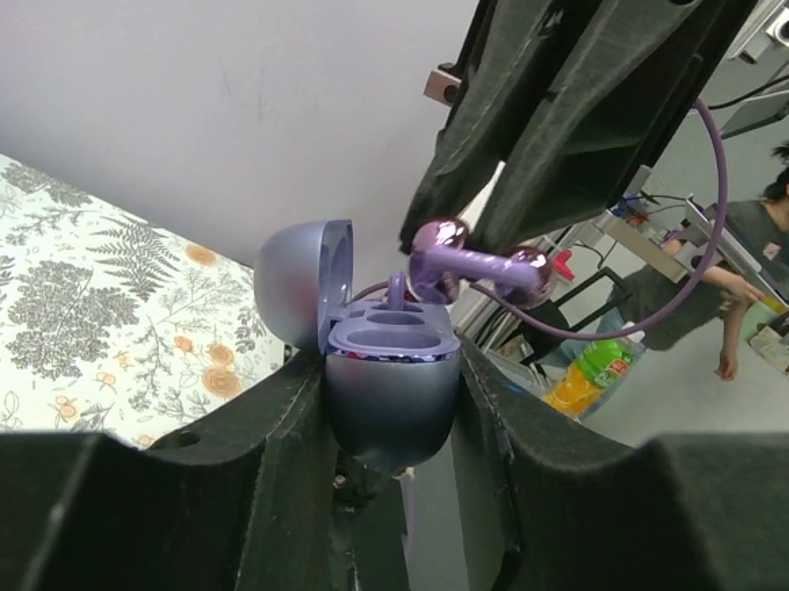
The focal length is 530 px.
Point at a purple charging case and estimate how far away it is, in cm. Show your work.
Pixel: (393, 363)
Edges: (298, 224), (437, 449)
Size in pixels = √((437 - 298)² + (449 - 224)²) = 264 px
Actual size ≈ 5.2 cm
Depth = focal length · actual size / size in pixels = 530 · 5.2 / 264 = 10.4 cm
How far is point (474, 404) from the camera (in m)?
0.096
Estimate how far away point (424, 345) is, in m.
0.109
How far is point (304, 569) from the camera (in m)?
0.097
